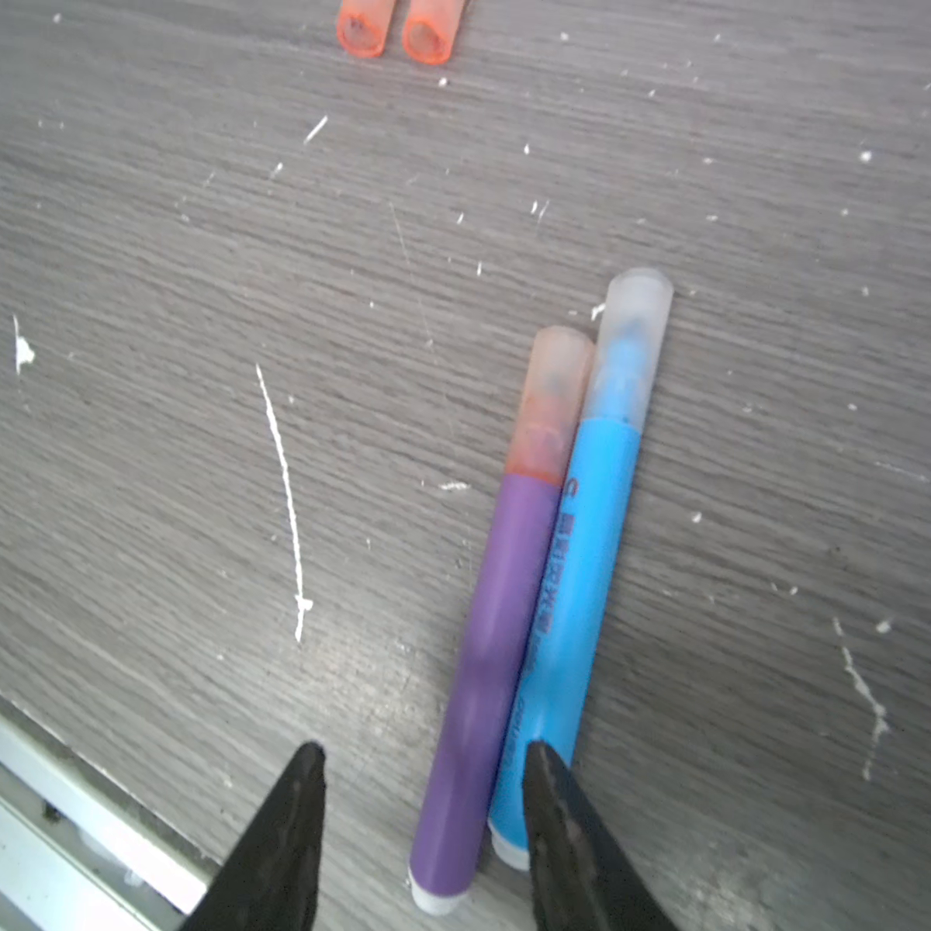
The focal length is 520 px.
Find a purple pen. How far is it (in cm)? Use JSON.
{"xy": [473, 731], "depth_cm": 11.9}
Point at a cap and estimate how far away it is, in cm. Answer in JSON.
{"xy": [639, 295], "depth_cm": 12.3}
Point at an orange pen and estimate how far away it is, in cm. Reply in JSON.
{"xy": [422, 46], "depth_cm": 15.6}
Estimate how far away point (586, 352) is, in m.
0.127
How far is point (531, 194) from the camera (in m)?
0.145
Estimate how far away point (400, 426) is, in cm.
14.7
